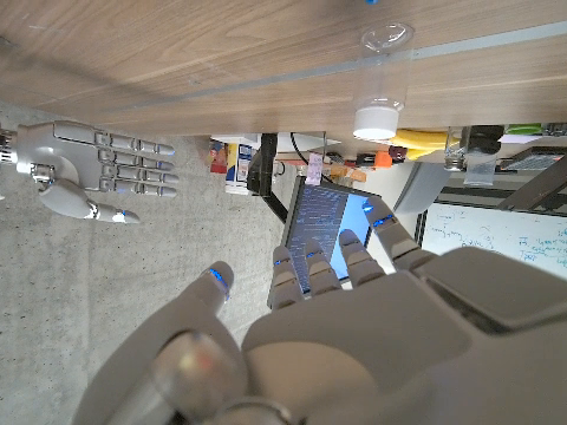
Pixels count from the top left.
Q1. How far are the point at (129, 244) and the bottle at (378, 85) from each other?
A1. Roughly 103.0 cm.

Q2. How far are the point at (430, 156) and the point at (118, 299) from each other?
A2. Roughly 126.3 cm.

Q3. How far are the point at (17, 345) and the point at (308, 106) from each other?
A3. Roughly 102.8 cm.

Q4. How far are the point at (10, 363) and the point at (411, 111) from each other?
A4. Roughly 118.5 cm.

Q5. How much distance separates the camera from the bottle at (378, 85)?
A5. Roughly 23.5 cm.

